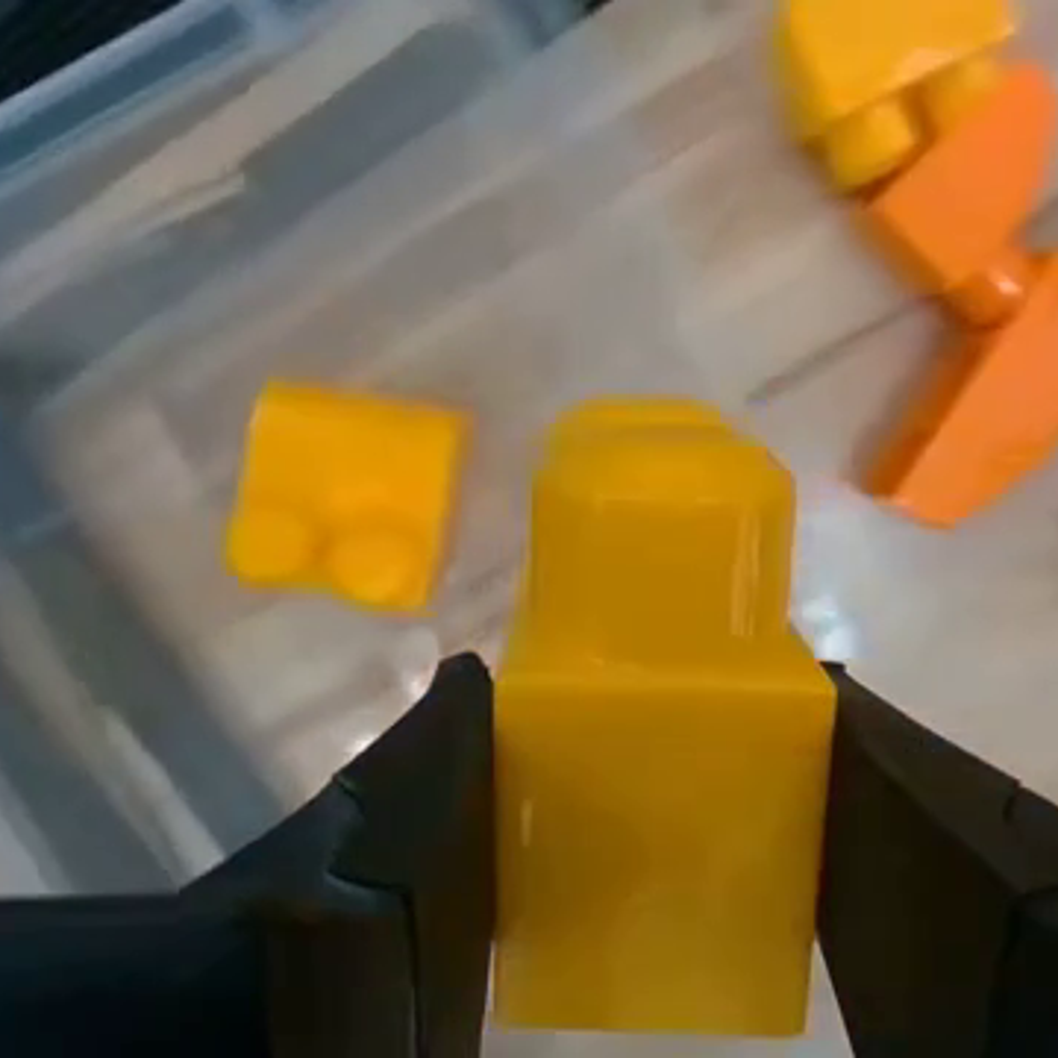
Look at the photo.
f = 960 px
Moving leftward in the image from the small yellow block near (357, 454), is the gripper heading toward or away from the curved orange plastic block near (1015, 383)?
away from
If I put my fingers on the right side of the curved orange plastic block near (1015, 383), from the camera's view, are they between the curved orange plastic block near (1015, 383) and the small yellow block near (357, 454)?
no
